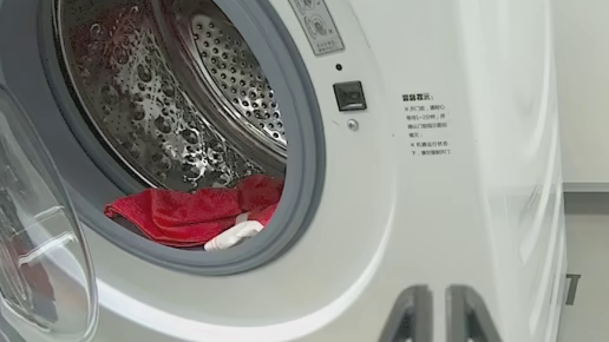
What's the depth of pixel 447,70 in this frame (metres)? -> 0.388 m
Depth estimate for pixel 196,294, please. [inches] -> 24.0 in
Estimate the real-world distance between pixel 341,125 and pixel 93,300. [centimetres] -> 22.3 cm
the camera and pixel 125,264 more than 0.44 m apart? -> yes
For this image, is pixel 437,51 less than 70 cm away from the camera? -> yes
